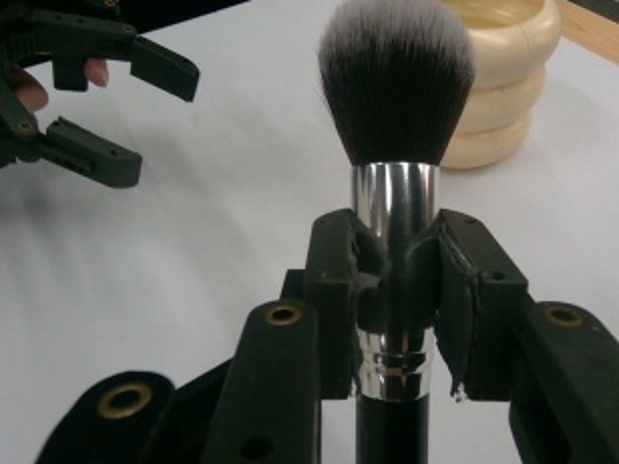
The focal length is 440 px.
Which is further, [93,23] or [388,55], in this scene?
[93,23]

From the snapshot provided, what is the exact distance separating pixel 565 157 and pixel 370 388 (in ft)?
0.912

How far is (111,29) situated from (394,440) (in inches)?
10.19

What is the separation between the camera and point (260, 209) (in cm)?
29.7

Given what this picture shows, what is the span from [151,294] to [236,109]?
0.172 metres

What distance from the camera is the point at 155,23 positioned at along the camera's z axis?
0.515m

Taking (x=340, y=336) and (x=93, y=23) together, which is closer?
(x=340, y=336)

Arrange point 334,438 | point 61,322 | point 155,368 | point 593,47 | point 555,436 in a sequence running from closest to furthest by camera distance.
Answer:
1. point 555,436
2. point 334,438
3. point 155,368
4. point 61,322
5. point 593,47

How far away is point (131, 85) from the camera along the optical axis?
39.9 centimetres

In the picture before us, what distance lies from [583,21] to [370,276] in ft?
1.638

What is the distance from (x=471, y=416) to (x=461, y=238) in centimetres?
15.1

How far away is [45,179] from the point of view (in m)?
0.337

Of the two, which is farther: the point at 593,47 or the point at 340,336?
the point at 593,47

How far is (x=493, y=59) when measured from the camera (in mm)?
221

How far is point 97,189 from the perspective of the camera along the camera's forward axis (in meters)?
0.325

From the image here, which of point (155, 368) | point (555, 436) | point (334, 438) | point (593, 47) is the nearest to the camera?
point (555, 436)

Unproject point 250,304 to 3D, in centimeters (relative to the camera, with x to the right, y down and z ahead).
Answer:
(-3.3, 4.1, 25.4)

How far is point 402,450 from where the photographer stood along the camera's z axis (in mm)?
84

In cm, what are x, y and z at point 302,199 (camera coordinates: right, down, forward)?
(-0.4, -2.2, 29.8)

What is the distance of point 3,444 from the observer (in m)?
0.225

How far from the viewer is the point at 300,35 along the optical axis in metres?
0.424

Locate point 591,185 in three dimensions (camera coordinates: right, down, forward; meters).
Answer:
(0.188, -0.031, 0.272)

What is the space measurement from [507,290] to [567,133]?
295 millimetres
